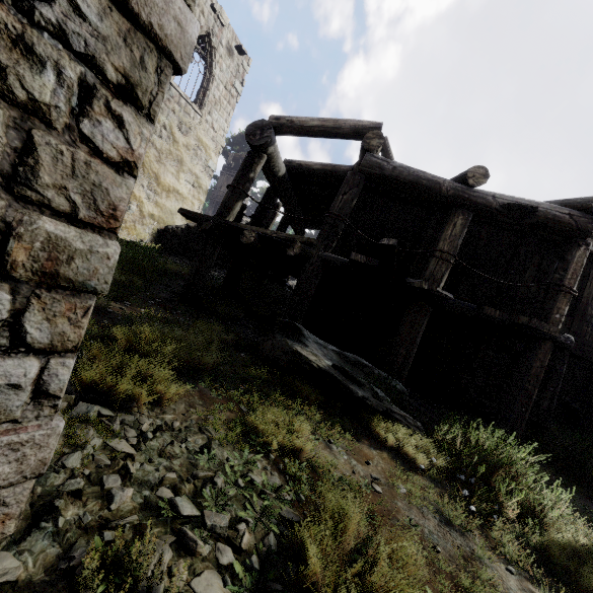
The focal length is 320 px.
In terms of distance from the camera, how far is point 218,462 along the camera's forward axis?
9.11ft

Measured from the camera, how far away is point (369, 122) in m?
7.00

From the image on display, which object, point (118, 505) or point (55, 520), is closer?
point (55, 520)

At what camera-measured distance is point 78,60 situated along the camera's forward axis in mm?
1380

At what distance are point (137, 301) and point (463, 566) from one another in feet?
18.7

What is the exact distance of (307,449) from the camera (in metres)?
3.32

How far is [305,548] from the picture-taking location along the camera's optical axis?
2128 millimetres

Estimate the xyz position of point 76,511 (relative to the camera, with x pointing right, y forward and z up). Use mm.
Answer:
(-1284, 1885, -1251)

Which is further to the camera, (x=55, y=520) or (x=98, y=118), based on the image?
(x=55, y=520)

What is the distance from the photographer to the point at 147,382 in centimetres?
316

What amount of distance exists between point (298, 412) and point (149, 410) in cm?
193

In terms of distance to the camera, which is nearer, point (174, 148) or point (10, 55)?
point (10, 55)

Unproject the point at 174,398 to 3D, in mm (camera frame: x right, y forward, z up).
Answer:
(-1233, 3271, -1032)

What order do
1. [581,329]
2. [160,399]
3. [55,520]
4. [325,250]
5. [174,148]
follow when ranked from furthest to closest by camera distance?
1. [174,148]
2. [581,329]
3. [325,250]
4. [160,399]
5. [55,520]

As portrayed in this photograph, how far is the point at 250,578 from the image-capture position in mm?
1927

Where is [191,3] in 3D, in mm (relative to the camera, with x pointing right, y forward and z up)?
(-585, 1766, 1620)

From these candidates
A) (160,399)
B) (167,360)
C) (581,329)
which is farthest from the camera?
(581,329)

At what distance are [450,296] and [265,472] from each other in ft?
15.6

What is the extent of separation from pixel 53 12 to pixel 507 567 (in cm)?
506

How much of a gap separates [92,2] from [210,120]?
51.1ft

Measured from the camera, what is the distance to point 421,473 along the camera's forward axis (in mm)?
4172

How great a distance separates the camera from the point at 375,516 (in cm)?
291

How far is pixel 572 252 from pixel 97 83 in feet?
25.6
